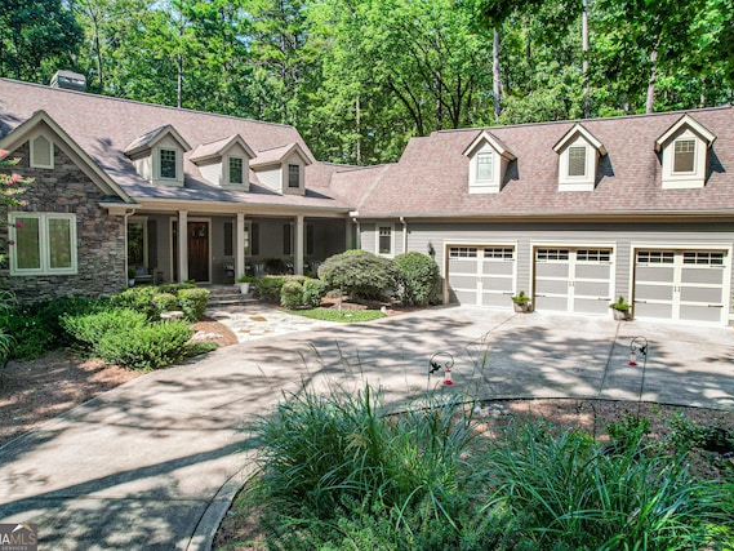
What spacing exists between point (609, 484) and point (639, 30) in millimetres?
9084

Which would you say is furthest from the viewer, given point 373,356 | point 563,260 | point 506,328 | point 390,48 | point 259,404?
point 390,48

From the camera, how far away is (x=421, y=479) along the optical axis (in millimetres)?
3712

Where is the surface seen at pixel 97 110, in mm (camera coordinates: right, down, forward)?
(-9914, -6073, 18280)

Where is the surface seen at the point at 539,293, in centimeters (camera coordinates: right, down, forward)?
(570, 60, 1637)

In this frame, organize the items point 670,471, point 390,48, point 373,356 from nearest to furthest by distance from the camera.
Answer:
point 670,471 → point 373,356 → point 390,48

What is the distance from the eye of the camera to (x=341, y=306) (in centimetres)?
1660

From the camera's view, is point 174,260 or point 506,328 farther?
point 174,260

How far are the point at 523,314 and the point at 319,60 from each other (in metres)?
25.8

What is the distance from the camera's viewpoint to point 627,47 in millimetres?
9102

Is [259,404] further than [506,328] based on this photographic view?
No

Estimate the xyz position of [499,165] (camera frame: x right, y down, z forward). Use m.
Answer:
(4.61, -3.80, 17.21)

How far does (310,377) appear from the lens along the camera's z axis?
337 inches

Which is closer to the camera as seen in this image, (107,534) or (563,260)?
(107,534)

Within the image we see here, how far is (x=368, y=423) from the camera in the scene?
4.02m

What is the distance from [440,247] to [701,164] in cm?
813

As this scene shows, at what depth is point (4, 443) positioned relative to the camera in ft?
19.4

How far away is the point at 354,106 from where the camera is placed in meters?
31.6

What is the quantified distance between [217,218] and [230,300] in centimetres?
417

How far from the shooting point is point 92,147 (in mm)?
16560

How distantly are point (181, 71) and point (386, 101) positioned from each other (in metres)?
13.0

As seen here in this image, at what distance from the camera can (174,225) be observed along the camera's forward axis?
1849 cm

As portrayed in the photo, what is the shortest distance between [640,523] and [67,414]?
7.02 m
